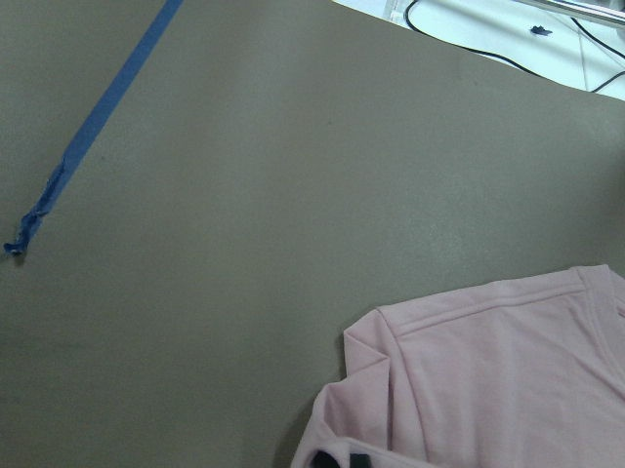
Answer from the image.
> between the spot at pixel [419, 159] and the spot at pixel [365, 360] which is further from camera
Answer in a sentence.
The spot at pixel [419, 159] sits farther back.
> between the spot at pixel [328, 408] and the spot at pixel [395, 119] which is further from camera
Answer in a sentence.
The spot at pixel [395, 119] sits farther back.
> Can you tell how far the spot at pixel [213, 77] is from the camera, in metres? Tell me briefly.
Approximately 0.277 metres.
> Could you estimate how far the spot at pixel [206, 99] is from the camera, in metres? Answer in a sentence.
I'd say 0.268 metres.
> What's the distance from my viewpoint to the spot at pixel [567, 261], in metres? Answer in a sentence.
The camera is 0.273 metres from the spot at pixel [567, 261].
